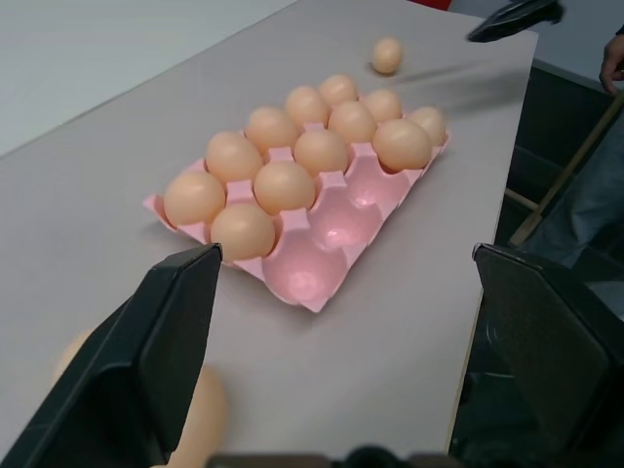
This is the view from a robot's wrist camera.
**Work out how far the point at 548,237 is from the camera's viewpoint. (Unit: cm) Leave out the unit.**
96.3

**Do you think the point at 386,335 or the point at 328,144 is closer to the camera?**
point at 386,335

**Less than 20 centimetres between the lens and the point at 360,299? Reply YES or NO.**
NO.

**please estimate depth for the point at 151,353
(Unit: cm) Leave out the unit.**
6.2

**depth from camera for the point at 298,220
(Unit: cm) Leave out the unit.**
23.8

